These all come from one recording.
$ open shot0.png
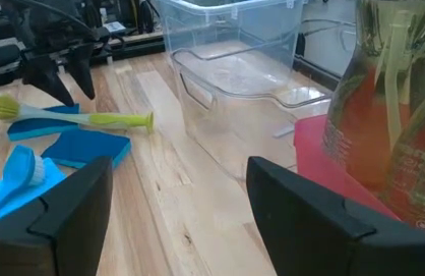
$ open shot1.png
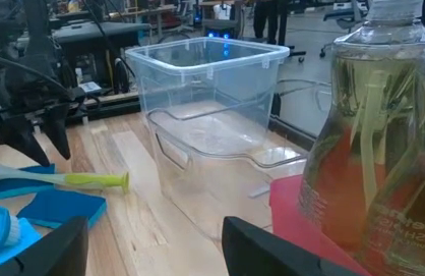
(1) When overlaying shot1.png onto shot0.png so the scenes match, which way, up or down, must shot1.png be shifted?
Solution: up
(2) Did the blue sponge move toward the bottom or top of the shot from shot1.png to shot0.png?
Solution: top
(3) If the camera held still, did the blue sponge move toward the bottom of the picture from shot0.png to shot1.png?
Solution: yes
